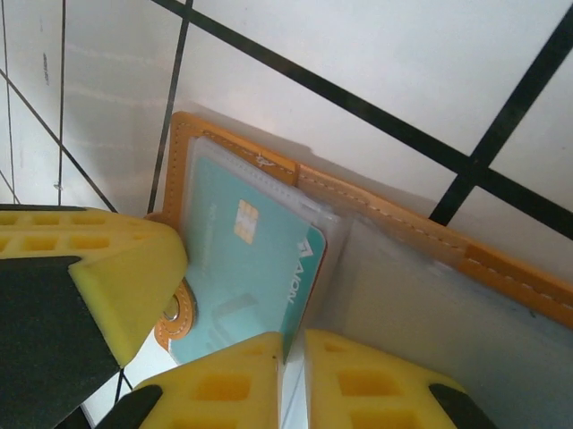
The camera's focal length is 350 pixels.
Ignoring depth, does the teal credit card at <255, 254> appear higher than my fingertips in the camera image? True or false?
True.
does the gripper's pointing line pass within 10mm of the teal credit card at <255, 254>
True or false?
False.
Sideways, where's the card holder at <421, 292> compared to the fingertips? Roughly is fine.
Right by 3cm.
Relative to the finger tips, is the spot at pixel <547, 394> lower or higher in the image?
Lower.
